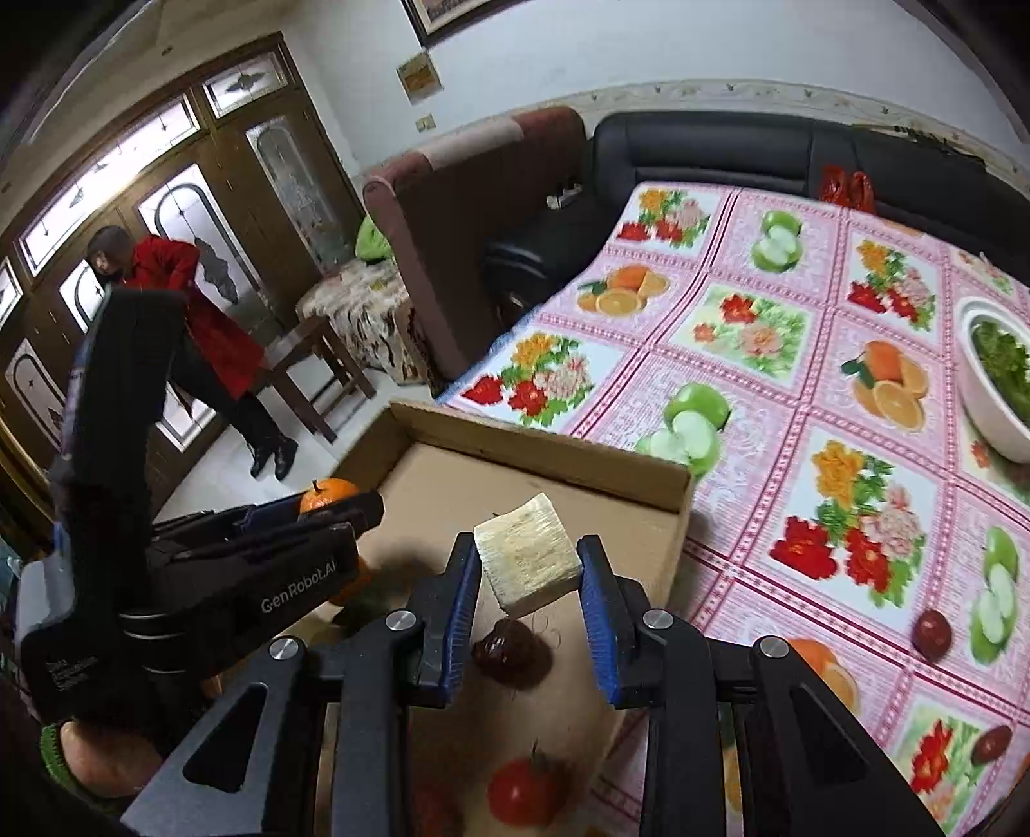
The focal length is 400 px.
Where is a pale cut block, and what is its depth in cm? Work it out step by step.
Pixel: (527, 553)
Opposite edges: (505, 513), (550, 602)
Size in the image = √((550 - 505)² + (602 - 513)²) = 100 px
Real size ≈ 3.1 cm
Depth = focal length × real size / size in the image = 400 × 3.1 / 100 = 12.4 cm
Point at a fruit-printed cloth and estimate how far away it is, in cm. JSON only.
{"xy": [856, 518], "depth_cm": 16.0}
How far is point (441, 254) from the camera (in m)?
1.160
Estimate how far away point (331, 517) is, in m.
0.134
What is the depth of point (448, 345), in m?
1.433
